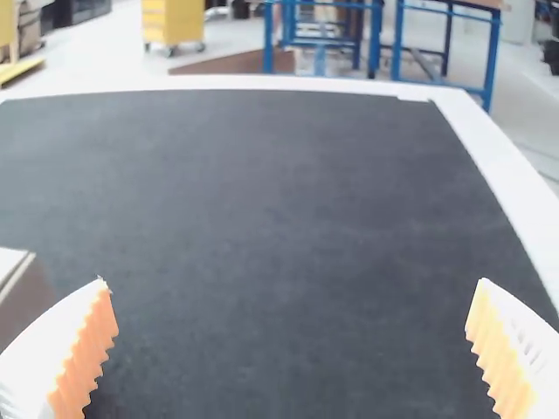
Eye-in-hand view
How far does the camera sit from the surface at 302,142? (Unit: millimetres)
I'd estimate 715 mm.
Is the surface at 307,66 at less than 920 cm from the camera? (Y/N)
Y
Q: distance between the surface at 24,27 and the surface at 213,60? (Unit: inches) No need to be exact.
Roughly 150 in in a straight line.
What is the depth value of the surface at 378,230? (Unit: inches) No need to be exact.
Depth: 20 in.
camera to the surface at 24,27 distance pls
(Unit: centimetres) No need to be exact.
Its depth is about 507 cm.
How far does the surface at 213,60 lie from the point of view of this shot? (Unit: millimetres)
Approximately 3279 mm.
